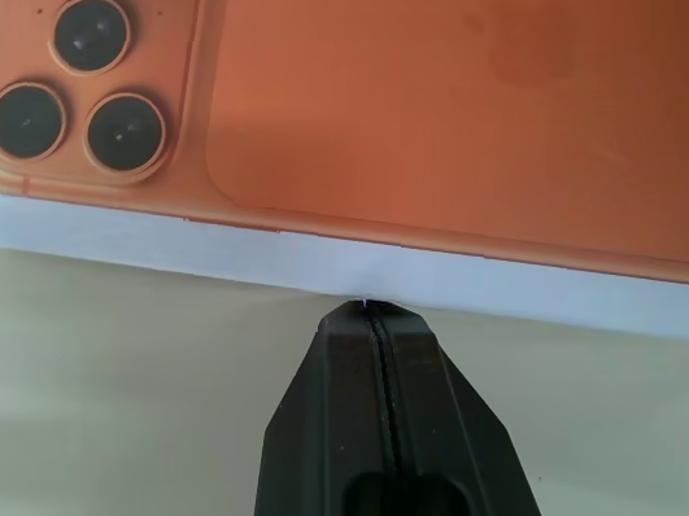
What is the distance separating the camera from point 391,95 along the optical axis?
90 millimetres

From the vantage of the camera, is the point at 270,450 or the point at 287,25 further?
the point at 287,25

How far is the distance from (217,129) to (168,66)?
15 millimetres

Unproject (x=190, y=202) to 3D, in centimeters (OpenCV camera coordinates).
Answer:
(-2.7, -0.9, 8.7)

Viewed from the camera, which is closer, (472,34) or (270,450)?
(270,450)

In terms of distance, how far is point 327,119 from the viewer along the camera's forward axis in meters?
0.089

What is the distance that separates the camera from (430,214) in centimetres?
8.8

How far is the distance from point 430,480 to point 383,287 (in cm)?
3.9

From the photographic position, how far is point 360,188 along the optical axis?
8.8cm

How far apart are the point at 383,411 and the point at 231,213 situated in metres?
0.043

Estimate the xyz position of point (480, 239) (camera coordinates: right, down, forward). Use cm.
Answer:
(2.3, -0.3, 8.9)

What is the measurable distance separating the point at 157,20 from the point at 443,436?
8.4 centimetres

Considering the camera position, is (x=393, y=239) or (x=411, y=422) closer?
(x=411, y=422)

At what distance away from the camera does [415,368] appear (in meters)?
0.070

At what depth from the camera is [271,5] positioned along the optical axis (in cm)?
9.1

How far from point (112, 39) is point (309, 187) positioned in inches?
1.75

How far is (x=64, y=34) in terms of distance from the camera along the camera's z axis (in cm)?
8.8

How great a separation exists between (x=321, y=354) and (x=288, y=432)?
0.044ft

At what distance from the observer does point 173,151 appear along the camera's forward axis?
0.289 ft

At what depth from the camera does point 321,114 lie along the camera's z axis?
0.089m

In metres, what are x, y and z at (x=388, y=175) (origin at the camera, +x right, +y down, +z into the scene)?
(0.007, -0.014, 0.088)
